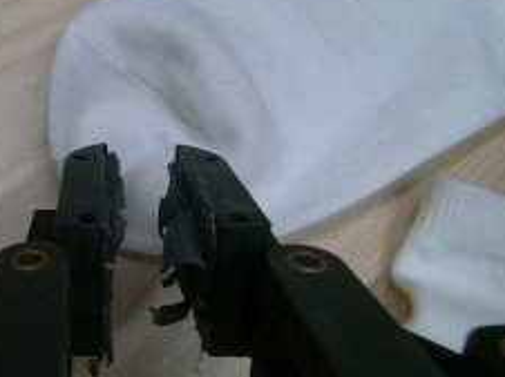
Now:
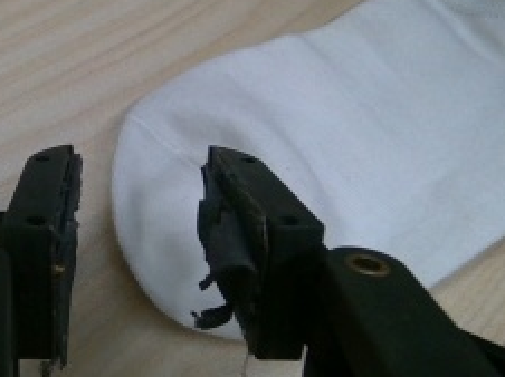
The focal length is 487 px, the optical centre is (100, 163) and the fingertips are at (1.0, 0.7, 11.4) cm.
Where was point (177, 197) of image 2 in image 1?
[116, 110]
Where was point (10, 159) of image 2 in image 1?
out of view
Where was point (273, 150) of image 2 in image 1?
[217, 66]
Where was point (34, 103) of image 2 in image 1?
out of view
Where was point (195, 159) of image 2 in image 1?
[137, 72]
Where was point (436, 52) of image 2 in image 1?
out of view
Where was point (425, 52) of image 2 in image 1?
out of view
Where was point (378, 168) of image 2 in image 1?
[325, 86]
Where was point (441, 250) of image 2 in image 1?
[379, 164]
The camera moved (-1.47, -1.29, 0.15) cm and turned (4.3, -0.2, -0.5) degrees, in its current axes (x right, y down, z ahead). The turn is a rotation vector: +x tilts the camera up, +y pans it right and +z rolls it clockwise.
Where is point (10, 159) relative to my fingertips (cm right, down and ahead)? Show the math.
Same point in image 1: out of view, so can't triangulate
Depth ≈ 12.8 cm
Right of the camera = (x - centre x) * depth / focal length = (10 - 100) * 12.8 / 487 = -2.4 cm
Down from the camera = (y - centre y) * depth / focal length = (159 - 163) * 12.8 / 487 = -0.1 cm
From the fingertips = (right, down, depth) - fingertips = (-2.4, -0.1, 12.8) - (1.0, 0.7, 11.4) = (-3.4, -0.8, 1.4) cm
Is that point where the fingertips would close? no
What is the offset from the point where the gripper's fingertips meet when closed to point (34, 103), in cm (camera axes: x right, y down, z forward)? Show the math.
Same point in image 1: out of view, so can't triangulate
Depth ≈ 13.6 cm
Right of the camera = (x - centre x) * depth / focal length = (34 - 100) * 13.6 / 487 = -1.8 cm
Down from the camera = (y - centre y) * depth / focal length = (103 - 163) * 13.6 / 487 = -1.7 cm
From the fingertips = (right, down, depth) - fingertips = (-1.8, -1.7, 13.6) - (1.0, 0.7, 11.4) = (-2.8, -2.4, 2.2) cm
Is that point where the fingertips would close? no
